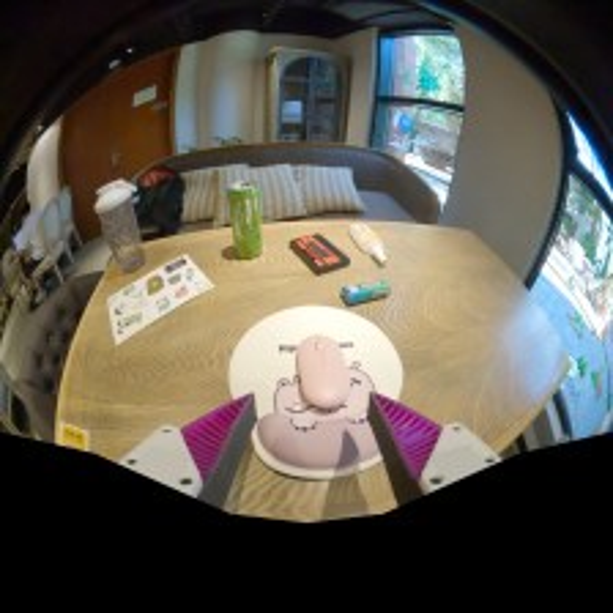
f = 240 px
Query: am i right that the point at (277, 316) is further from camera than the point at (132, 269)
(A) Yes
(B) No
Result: (B) No
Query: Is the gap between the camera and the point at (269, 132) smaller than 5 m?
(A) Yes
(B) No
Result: (A) Yes
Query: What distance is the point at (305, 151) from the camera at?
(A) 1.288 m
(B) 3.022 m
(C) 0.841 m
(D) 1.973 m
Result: (A) 1.288 m
